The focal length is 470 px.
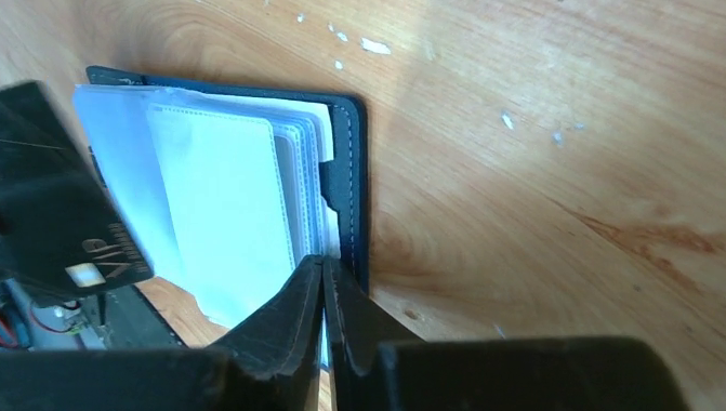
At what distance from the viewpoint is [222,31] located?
0.500 feet

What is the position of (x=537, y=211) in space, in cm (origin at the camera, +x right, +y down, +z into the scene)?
(3.8, 0.1, 10.4)

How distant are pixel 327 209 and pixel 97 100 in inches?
4.50

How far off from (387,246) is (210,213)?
0.069m

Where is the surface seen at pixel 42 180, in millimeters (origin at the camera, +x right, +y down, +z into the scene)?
(-120, -10, 164)

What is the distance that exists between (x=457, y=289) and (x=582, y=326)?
0.101ft

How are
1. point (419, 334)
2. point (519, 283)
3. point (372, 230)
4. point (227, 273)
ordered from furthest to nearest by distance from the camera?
point (227, 273), point (372, 230), point (519, 283), point (419, 334)

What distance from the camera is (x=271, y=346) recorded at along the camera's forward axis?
0.077m

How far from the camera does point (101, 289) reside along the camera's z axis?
18.1cm

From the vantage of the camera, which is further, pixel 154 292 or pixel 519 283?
pixel 154 292

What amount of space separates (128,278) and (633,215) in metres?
0.177

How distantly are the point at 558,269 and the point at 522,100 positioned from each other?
0.038 m

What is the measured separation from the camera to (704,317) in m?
0.090

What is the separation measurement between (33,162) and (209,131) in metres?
0.077

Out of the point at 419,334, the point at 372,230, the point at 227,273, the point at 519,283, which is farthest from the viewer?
the point at 227,273

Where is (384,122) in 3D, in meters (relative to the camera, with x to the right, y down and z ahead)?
(0.005, -0.022, 0.122)

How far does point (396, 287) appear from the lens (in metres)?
0.139

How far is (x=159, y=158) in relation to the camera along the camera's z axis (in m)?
0.168

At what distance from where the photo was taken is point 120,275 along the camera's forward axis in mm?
183

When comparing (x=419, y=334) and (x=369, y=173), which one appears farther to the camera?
(x=369, y=173)

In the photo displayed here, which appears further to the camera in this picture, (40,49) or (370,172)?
(40,49)

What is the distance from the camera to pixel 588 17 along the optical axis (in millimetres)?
86

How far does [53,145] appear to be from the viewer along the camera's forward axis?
0.552 feet
